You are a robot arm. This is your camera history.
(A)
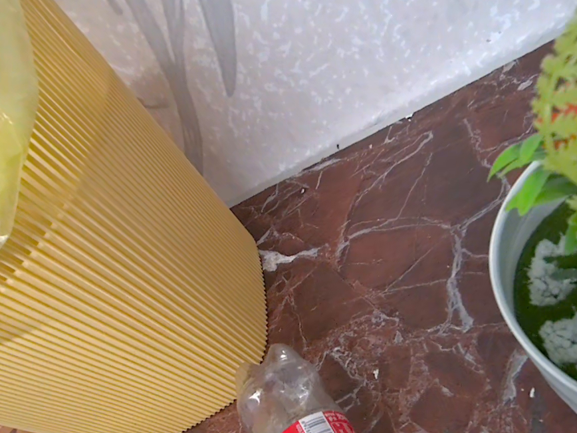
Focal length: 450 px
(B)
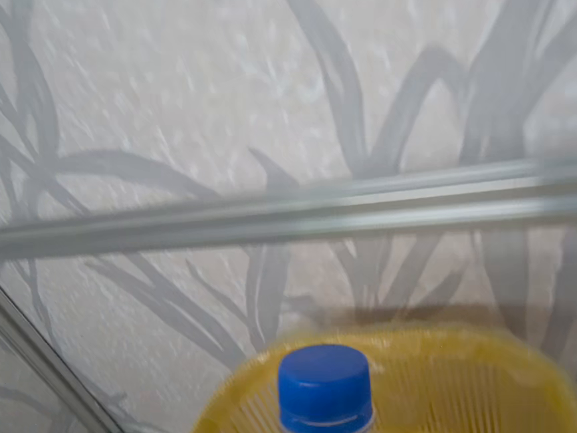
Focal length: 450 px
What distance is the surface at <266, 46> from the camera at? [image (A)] approximately 45.6cm
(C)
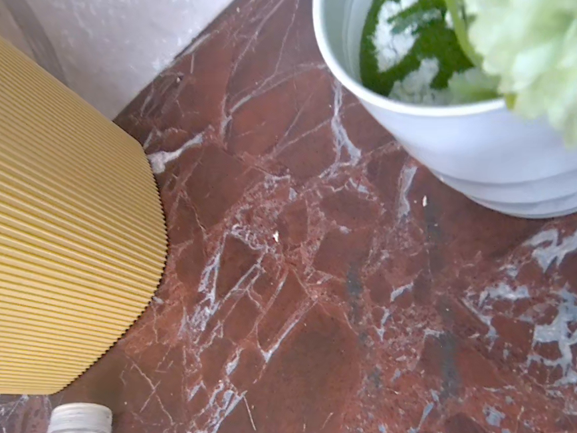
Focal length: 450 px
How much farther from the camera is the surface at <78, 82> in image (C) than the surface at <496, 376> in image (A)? 23.7cm
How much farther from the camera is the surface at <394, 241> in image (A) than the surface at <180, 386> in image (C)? 6.5cm
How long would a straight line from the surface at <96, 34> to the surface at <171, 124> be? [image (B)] approximately 7.8cm
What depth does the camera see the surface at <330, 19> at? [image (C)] approximately 17.7cm
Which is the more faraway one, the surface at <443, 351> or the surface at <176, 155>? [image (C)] the surface at <176, 155>
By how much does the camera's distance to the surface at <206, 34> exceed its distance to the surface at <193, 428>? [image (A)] approximately 7.5cm
